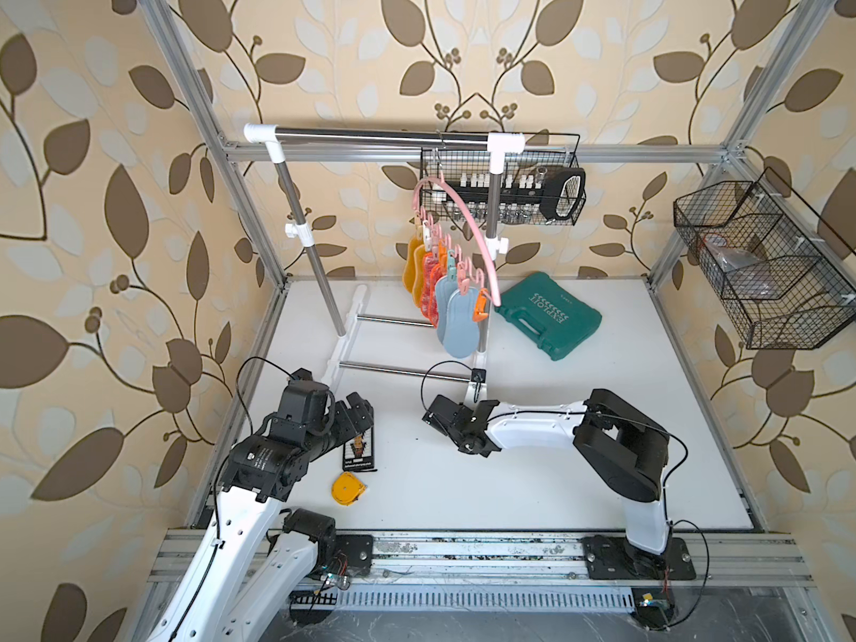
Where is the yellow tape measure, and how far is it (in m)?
(346, 489), 0.824 m
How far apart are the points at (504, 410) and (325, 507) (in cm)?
46.3
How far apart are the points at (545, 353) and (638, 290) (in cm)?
41.3
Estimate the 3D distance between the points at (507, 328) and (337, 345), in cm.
46.4
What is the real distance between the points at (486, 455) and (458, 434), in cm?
7.4
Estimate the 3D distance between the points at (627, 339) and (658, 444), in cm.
62.0
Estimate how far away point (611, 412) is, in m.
0.517
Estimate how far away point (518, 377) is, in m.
1.037
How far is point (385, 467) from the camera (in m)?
0.869
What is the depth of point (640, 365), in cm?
103.4
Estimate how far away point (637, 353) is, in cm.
105.1
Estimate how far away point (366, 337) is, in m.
1.092
